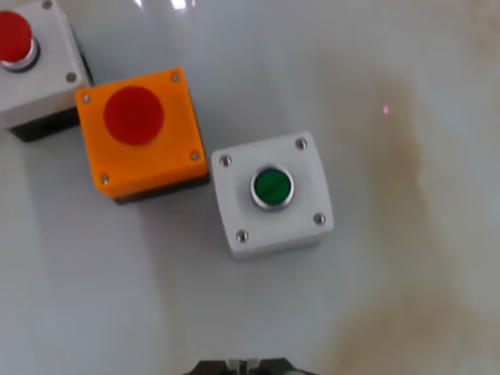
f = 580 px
Give your best guess for how wide the green button at <273, 181> is. Use cm. Leave out the unit.
=> 2.5
Can you estimate how far the orange box at <143, 140> is from the green button at <273, 181>? Use cm. Leave out the unit.
=> 9.0
